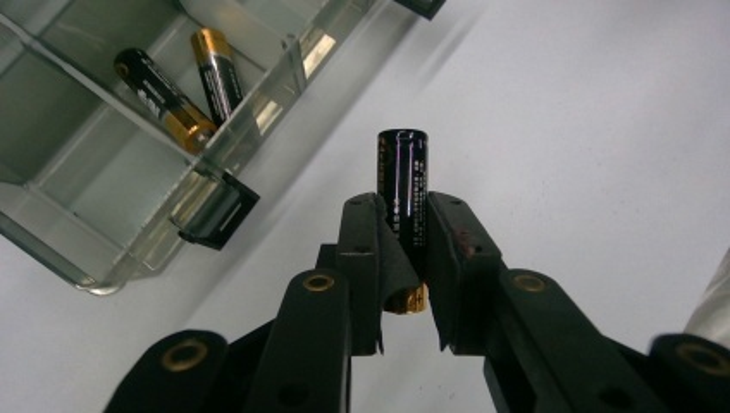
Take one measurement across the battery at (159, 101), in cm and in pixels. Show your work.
True size ≈ 1.3 cm
Edge pixels: (150, 111), (176, 86)
Size in pixels = √((176 - 150)² + (111 - 86)²) = 36 px
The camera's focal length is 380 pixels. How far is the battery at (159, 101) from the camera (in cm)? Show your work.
Depth = focal length × true size / size in pixels = 380 × 1.3 / 36 = 13.7 cm
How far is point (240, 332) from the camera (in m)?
0.148
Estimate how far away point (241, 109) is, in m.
0.115
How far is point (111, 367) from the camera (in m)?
0.142
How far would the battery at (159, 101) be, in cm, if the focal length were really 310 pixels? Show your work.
Depth = focal length × true size / size in pixels = 310 × 1.3 / 36 = 11.2 cm
